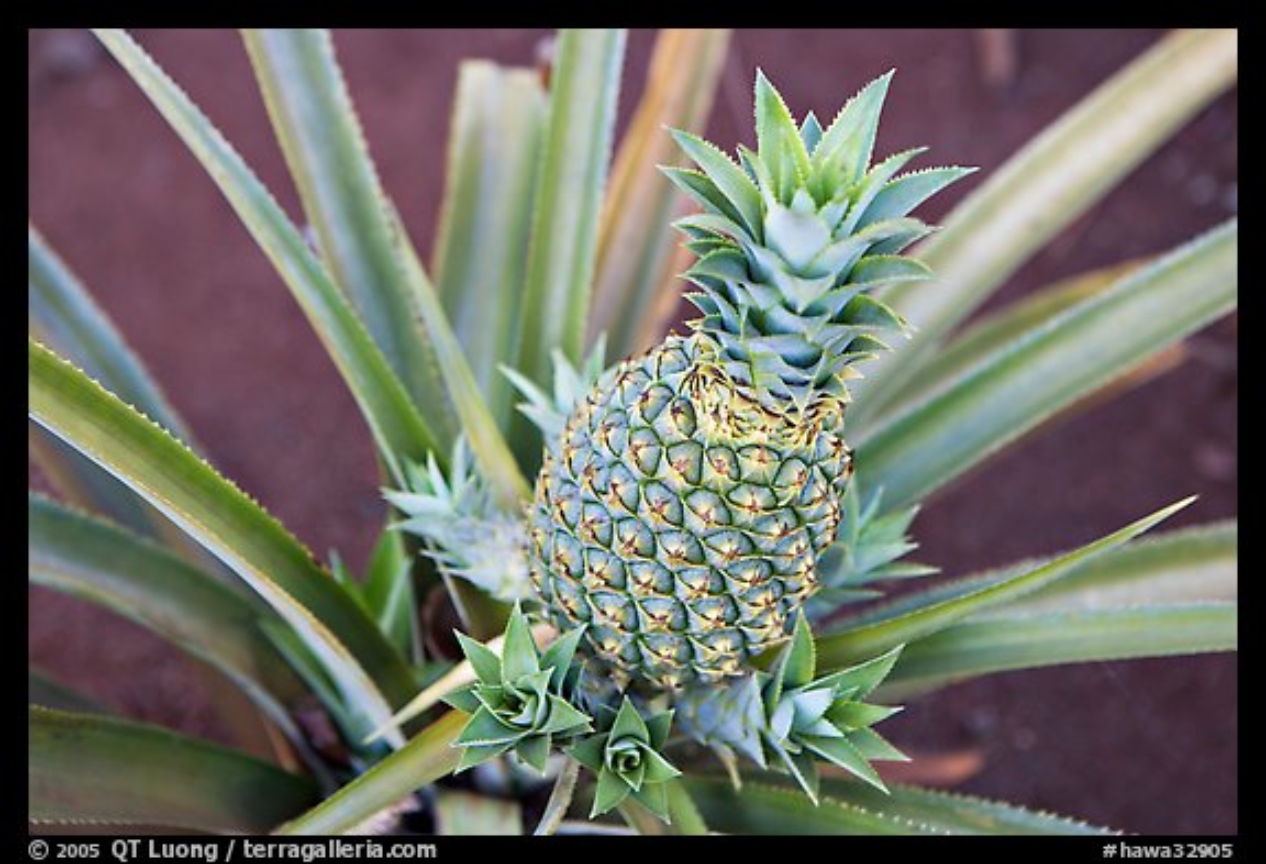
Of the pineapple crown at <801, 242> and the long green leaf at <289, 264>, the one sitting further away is the long green leaf.
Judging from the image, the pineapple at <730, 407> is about 27.2 centimetres long.
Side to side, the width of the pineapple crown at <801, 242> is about 13.1 centimetres.
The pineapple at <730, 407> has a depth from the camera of 74.4 centimetres.
